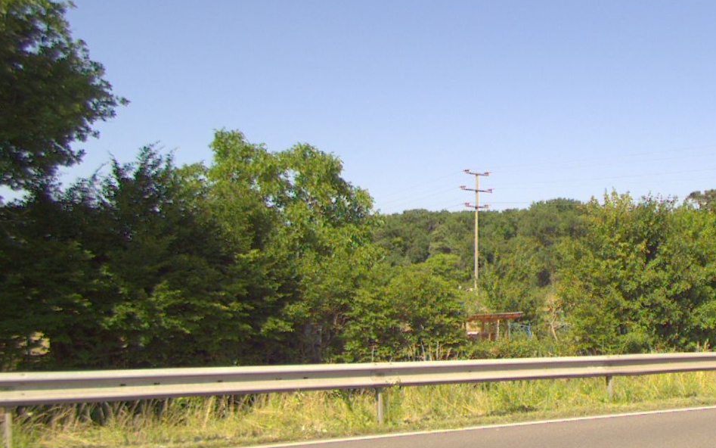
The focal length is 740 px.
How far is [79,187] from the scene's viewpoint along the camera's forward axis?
18896mm

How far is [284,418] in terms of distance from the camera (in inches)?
427

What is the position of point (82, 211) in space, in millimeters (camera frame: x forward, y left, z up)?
(17248, 5676, 187)

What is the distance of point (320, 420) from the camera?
365 inches

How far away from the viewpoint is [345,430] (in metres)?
8.38

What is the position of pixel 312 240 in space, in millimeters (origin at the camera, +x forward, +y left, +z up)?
(24743, 1380, -532)

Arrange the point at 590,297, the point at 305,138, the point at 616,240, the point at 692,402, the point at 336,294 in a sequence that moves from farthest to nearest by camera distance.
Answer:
1. the point at 305,138
2. the point at 616,240
3. the point at 590,297
4. the point at 336,294
5. the point at 692,402

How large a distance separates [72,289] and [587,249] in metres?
15.4

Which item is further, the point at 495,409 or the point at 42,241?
the point at 42,241

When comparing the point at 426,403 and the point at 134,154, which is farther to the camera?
the point at 134,154

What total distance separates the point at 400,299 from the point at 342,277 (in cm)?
169

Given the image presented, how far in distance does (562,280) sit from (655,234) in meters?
3.56

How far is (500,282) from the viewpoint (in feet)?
119

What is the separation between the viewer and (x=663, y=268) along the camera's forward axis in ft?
76.3

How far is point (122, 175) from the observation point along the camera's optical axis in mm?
18681

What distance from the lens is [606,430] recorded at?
8.02 m

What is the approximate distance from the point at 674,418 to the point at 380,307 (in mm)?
11832

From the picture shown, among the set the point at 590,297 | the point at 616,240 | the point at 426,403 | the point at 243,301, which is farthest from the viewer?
the point at 616,240

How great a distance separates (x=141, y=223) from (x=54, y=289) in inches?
84.2

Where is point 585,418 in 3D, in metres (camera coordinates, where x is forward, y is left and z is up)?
(9.02, -2.88, -2.38)

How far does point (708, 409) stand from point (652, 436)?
2.73m

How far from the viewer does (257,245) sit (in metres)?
19.6

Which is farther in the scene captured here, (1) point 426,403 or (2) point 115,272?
(2) point 115,272
